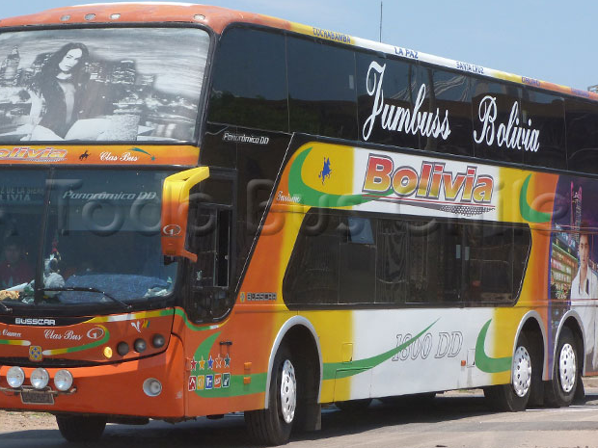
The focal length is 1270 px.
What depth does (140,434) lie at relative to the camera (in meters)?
15.5

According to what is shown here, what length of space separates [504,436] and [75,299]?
5198mm

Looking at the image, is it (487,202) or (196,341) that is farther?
(487,202)

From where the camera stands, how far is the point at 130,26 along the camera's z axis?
12.4 metres

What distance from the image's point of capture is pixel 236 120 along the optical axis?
1262cm

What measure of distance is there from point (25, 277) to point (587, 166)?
449 inches

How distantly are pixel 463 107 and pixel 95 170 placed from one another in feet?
23.2

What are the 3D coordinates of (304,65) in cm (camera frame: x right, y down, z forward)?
(6, -176, 1400)

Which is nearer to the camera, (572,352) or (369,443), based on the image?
(369,443)

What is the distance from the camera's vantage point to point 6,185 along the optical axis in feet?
39.5

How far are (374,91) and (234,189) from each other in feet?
11.2

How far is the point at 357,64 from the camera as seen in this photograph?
49.5ft

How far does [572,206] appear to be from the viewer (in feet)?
65.7

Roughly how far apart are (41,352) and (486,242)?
26.2 ft

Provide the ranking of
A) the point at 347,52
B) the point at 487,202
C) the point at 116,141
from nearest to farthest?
the point at 116,141 → the point at 347,52 → the point at 487,202

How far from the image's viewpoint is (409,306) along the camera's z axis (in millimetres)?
16037

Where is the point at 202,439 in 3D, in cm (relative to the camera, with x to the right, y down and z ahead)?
(-111, 247, 1454)

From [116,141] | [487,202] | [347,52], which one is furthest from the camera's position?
[487,202]

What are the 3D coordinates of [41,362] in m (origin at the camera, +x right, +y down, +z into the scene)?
(-2.38, 1.29, 11.73)

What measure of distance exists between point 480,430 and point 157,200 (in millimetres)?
5503

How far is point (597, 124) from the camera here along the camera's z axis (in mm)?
20776

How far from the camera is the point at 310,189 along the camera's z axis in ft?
45.9

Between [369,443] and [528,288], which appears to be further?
[528,288]
